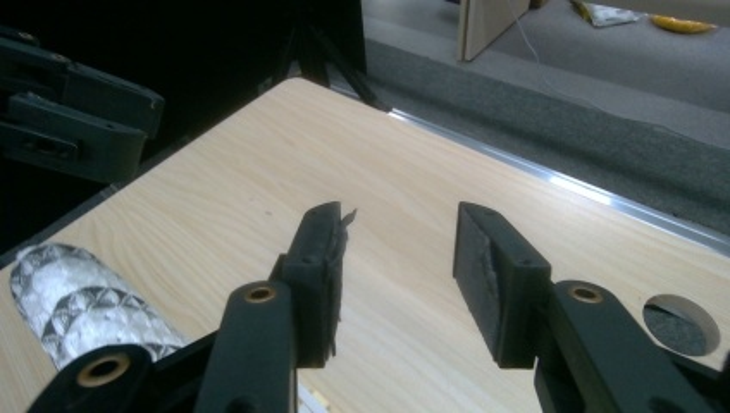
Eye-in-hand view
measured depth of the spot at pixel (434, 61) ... 66 in
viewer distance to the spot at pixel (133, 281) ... 15 in
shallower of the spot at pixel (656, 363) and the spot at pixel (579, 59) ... the spot at pixel (656, 363)
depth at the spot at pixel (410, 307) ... 13 in
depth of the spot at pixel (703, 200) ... 42 in
